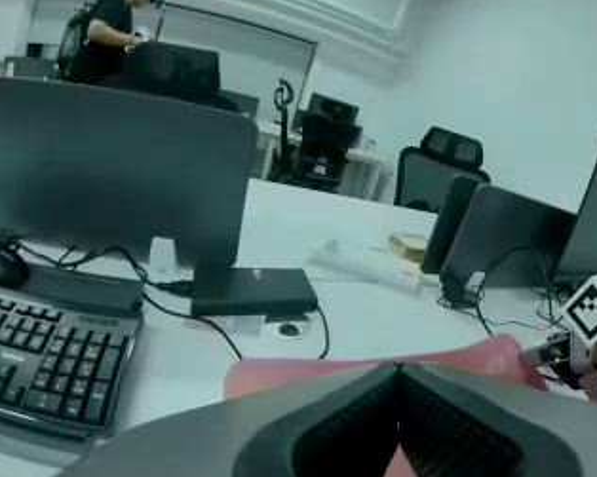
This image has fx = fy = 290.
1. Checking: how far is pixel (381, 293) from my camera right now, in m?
0.524 m.
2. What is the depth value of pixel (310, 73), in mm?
2986 mm.
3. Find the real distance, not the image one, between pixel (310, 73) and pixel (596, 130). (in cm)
285.3 cm.
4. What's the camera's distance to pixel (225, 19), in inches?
110.1 in.
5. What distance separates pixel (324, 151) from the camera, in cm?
259.3 cm.
